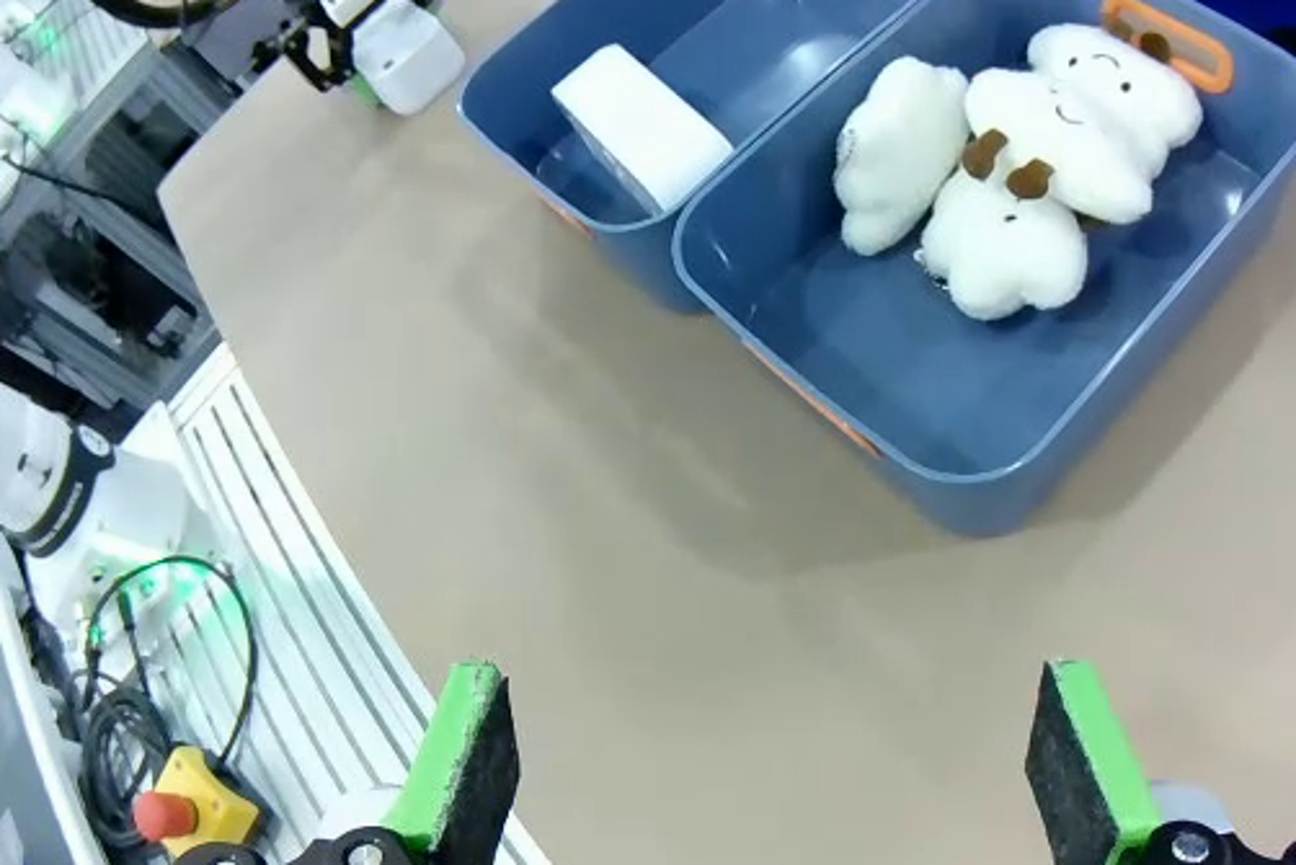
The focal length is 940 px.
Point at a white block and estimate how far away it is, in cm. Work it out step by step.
Location: (641, 122)
Endpoints: (602, 162), (673, 90)
Apparent size = √((673 - 602)² + (162 - 90)²) = 101 px
True size ≈ 5.4 cm
Depth = focal length · true size / apparent size = 940 · 5.4 / 101 = 50.3 cm
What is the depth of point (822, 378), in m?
0.46
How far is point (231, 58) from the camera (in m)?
1.90
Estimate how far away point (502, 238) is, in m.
0.58
